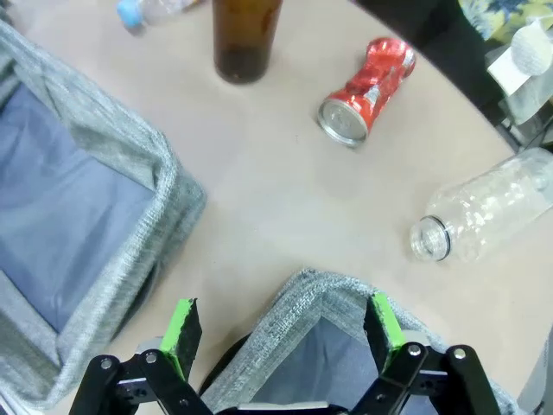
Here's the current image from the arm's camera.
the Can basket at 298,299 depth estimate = 18.1 cm
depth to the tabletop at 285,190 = 28.0 cm
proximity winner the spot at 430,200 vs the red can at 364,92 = the red can at 364,92
